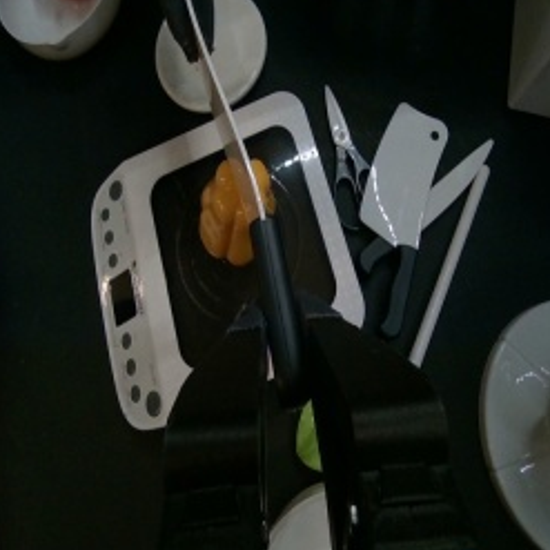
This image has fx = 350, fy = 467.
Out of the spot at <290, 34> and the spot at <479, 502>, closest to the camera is the spot at <479, 502>.
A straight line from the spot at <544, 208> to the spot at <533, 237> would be 2.0 cm long.
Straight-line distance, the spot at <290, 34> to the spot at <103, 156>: 17.8 cm.
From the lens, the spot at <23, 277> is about 27.4 cm away.
